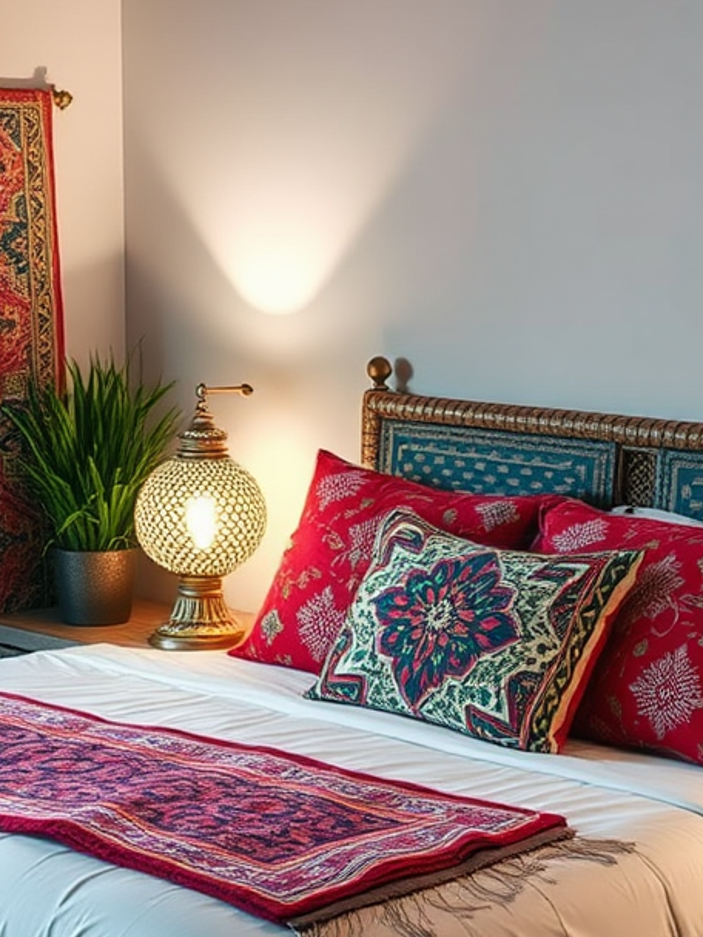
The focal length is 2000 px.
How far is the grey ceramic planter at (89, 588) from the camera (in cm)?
466.4
